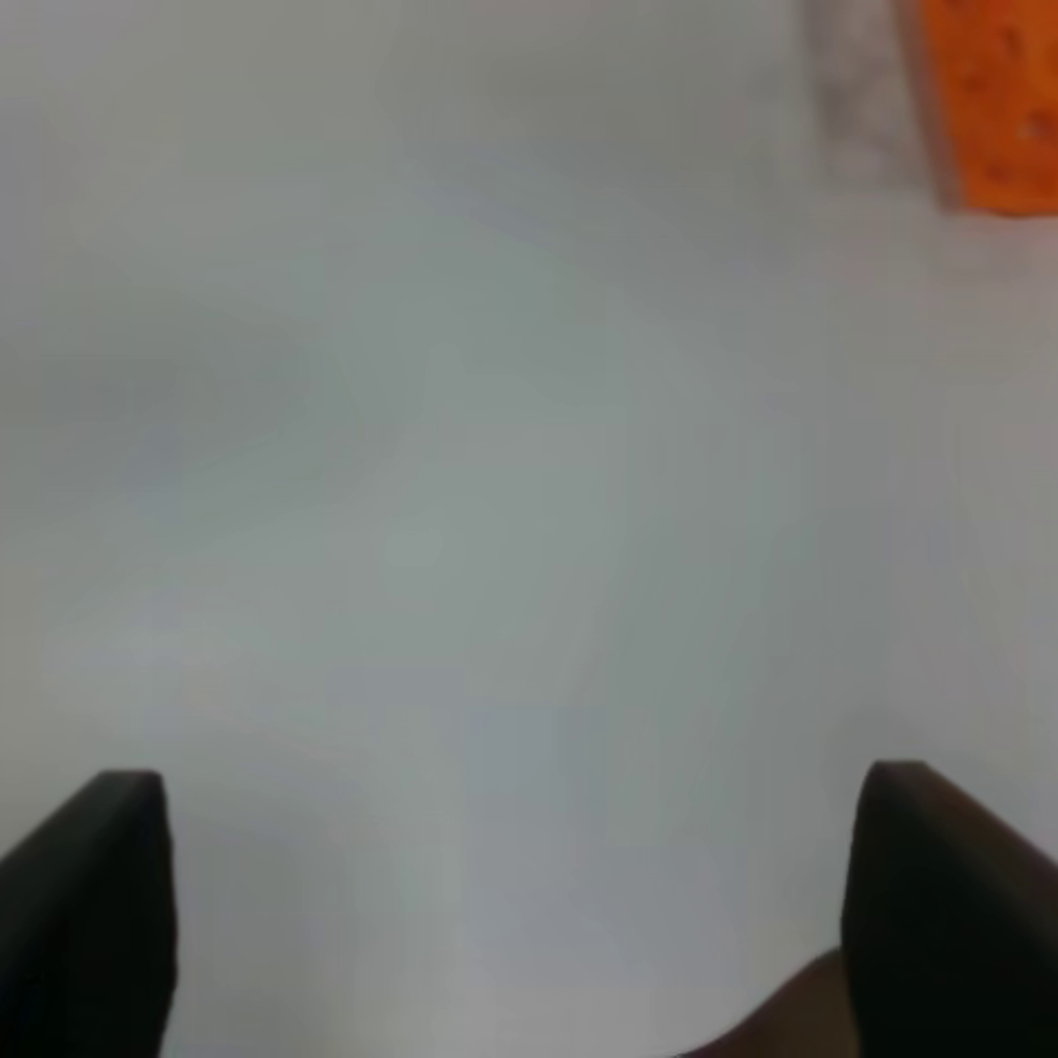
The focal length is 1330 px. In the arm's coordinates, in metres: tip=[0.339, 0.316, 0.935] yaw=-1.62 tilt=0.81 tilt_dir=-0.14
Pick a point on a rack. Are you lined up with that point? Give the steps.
Rack: at (1050, 100)
Spot straight below the gripper: (403, 1020)
Error right in the image ≈ 0.178 m
Error up in the image ≈ 0.245 m
Image right, in the arm's axes = (cos(yaw), sin(yaw)) = (cos(-1.62), sin(-1.62)) = (-0.049, -0.999)
Image up, in the arm's axes = (-sin(yaw), cos(yaw)) = (0.999, -0.049)
Move = error right × image right + error up × image up = 0.178 × (-0.049, -0.999) + 0.245 × (0.999, -0.049) = (0.236, -0.190) m
New position = tip + move = (0.339, 0.316) + (0.236, -0.190) = (0.575, 0.126) m
Distance to move = √(0.236² + (-0.190)²) = 0.303 m
Lined up (within 0.02 m)? 0.303 ≥ 0.02, so no
